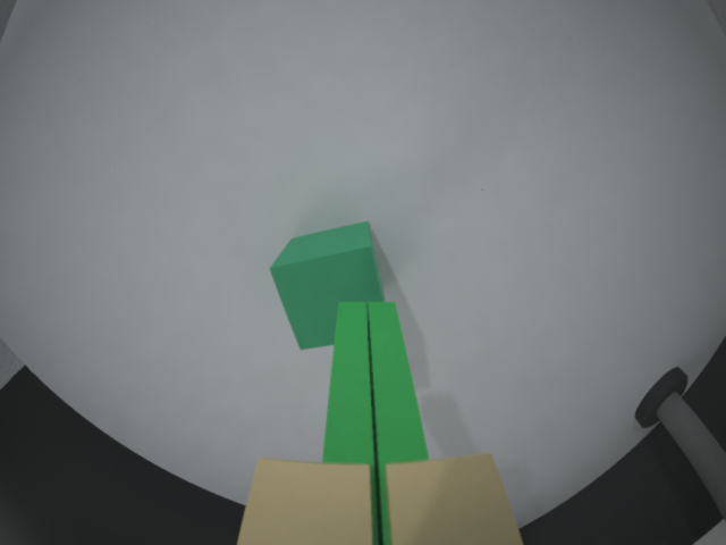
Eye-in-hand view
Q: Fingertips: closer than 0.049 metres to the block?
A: yes
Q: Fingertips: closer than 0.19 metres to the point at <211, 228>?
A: yes
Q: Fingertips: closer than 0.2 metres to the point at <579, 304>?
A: yes
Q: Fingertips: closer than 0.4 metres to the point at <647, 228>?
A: yes
